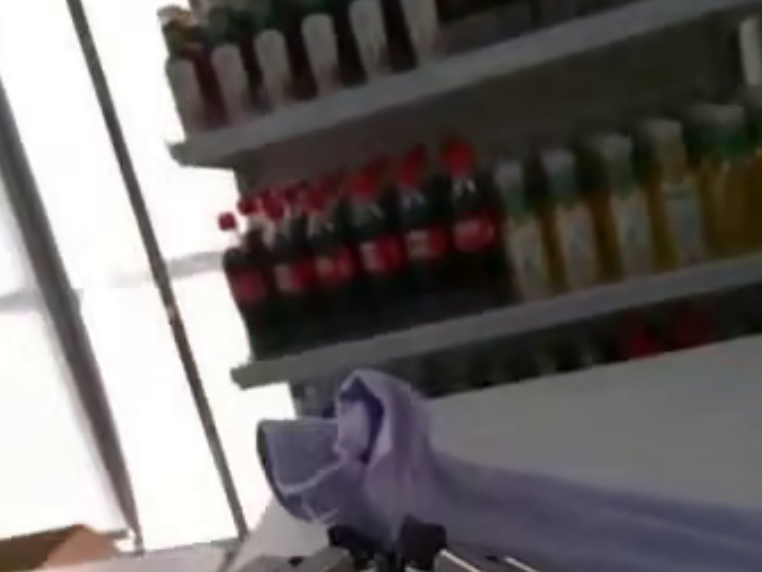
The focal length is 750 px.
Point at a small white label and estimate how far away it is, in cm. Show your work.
Pixel: (320, 37)
Endpoints: (316, 14), (326, 90)
Size in the image = √((326 − 316)² + (90 − 14)²) = 77 px
Actual size ≈ 10.6 cm
Distance from the camera = focal length × actual size / size in the image = 750 × 10.6 / 77 = 103.2 cm
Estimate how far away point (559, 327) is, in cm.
132.1
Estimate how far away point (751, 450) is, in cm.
40.2
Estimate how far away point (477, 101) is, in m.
1.360
